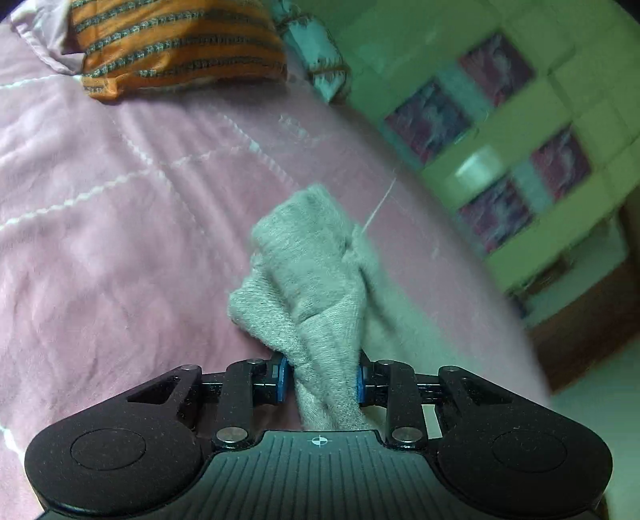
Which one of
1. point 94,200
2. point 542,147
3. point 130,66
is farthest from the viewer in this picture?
point 542,147

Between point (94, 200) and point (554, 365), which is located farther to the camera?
point (554, 365)

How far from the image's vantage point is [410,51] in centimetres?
138.1

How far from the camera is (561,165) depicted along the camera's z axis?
140.3 cm

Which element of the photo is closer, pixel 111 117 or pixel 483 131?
pixel 111 117

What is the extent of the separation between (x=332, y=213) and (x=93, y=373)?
157 mm

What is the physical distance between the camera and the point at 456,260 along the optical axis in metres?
0.679

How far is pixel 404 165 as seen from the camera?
39.73 inches

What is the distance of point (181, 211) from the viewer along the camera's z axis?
6.30 inches

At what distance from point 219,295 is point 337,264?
0.213 ft

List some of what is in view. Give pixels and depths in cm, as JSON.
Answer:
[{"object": "grey knit pants", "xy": [311, 280], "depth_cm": 14.6}]

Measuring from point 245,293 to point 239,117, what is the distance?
25.8cm

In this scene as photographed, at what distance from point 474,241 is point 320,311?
80.11 inches

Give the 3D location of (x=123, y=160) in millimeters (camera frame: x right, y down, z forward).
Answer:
(-122, -72, 146)

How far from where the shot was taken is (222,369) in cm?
12.5

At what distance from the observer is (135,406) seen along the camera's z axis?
0.064 meters

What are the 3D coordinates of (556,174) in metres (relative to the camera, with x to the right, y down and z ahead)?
(1.566, -0.685, 1.444)

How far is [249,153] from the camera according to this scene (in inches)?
10.46
